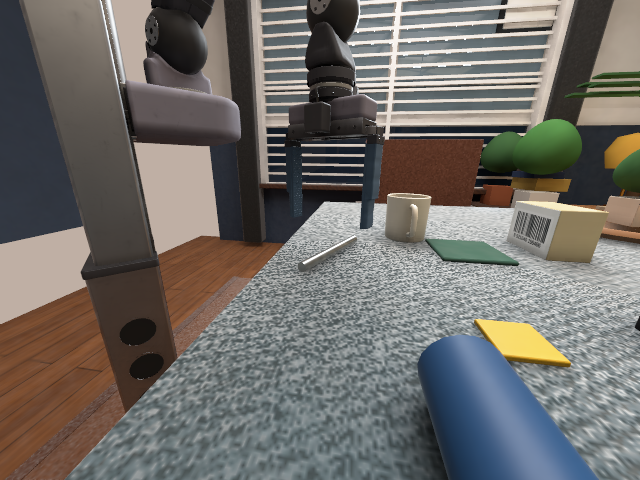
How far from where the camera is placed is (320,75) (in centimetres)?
31.4

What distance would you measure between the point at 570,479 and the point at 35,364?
1884mm

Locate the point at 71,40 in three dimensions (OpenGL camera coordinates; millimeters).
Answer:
(-357, 287, -343)

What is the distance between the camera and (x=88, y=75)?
361 mm

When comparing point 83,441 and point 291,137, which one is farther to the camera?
point 83,441

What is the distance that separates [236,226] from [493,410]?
10.321 ft

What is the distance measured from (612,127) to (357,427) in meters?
3.54

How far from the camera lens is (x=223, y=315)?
0.26m

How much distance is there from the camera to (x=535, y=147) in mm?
1581

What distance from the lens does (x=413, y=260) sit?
41.6 centimetres

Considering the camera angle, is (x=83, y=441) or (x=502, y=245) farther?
(x=83, y=441)

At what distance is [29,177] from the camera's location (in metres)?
3.04

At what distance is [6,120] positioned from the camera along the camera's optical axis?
2.81m

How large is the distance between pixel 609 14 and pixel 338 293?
10.722ft

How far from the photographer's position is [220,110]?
18.45 inches

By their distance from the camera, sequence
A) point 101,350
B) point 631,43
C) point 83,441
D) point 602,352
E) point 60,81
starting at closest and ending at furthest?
point 602,352, point 60,81, point 83,441, point 101,350, point 631,43

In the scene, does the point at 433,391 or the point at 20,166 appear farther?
the point at 20,166

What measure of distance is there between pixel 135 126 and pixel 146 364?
46.2 cm

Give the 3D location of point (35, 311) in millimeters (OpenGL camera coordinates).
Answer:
(-1861, -468, -1564)

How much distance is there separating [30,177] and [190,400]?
4707 millimetres

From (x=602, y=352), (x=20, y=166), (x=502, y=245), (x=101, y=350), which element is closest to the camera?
(x=602, y=352)

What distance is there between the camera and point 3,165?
2812 mm

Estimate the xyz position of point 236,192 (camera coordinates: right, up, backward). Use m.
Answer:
(-1.012, 0.576, -2.899)
